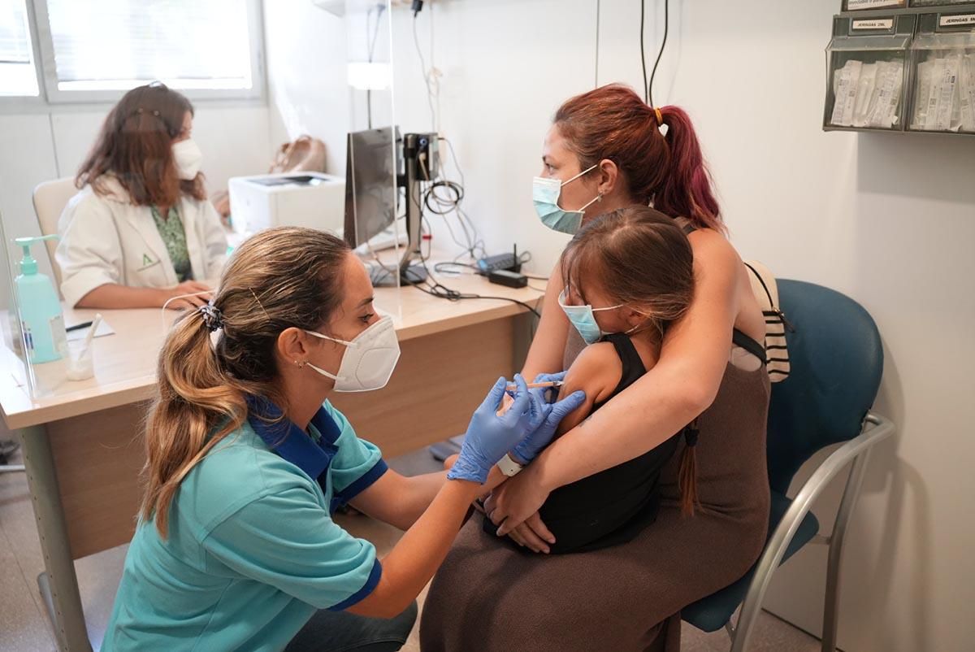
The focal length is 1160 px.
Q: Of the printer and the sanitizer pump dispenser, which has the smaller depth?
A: The sanitizer pump dispenser.
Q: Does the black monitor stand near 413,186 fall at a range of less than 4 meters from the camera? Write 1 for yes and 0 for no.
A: 1
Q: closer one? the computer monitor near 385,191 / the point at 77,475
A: The point at 77,475.
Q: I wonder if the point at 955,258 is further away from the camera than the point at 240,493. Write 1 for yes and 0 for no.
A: 1
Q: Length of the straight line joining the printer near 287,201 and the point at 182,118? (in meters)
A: 0.29 meters.
